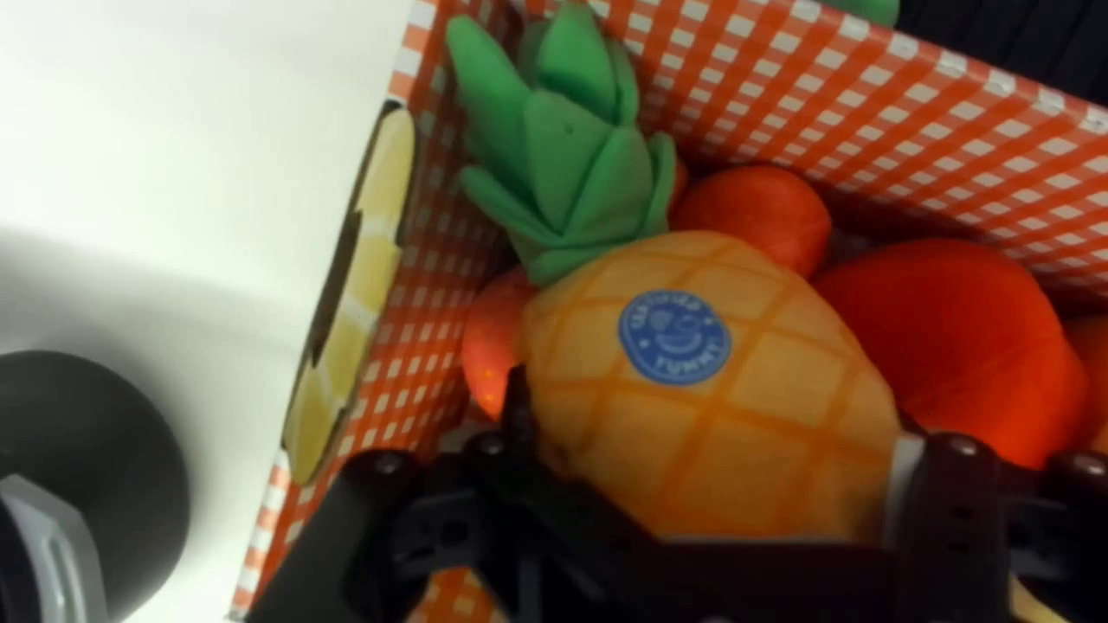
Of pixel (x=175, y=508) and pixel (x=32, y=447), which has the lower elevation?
Pixel (x=175, y=508)

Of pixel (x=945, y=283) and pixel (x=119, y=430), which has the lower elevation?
Pixel (x=119, y=430)

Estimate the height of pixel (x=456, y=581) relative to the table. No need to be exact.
0.08 meters

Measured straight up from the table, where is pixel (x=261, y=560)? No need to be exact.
0.10 meters

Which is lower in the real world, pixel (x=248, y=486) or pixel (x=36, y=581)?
Pixel (x=248, y=486)

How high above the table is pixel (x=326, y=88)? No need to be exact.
0.00 meters

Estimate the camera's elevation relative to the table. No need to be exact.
0.24 meters

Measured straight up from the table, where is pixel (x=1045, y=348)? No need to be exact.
0.08 meters

